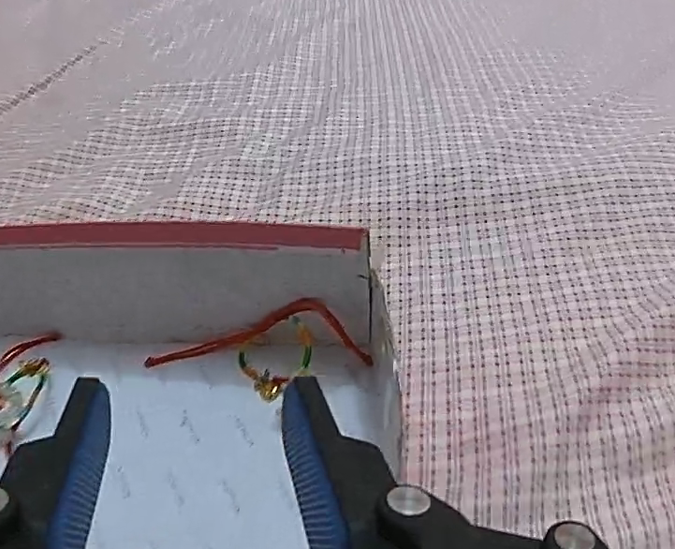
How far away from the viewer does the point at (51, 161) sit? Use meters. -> 0.454 m.
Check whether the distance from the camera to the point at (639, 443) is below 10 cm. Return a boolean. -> false
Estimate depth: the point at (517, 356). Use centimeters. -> Maybe 27.8 cm.
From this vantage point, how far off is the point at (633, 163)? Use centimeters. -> 37.3 cm or so.
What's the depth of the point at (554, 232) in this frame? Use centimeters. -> It's roughly 33.7 cm from the lens.
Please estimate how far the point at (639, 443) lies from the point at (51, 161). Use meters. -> About 0.485 m apart.
